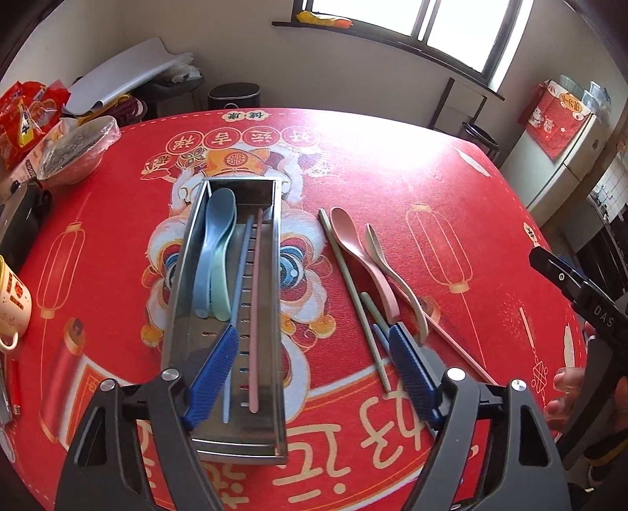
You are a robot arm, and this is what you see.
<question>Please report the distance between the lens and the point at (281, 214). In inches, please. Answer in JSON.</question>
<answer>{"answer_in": 11.6}</answer>
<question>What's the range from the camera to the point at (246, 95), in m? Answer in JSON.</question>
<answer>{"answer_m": 0.805}</answer>
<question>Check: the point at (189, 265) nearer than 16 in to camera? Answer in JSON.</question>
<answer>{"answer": true}</answer>
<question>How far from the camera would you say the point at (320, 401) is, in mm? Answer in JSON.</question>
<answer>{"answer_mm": 189}</answer>
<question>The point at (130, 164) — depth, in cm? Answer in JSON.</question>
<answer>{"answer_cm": 31.3}</answer>
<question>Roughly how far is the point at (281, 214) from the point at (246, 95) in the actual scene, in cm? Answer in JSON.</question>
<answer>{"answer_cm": 84.5}</answer>
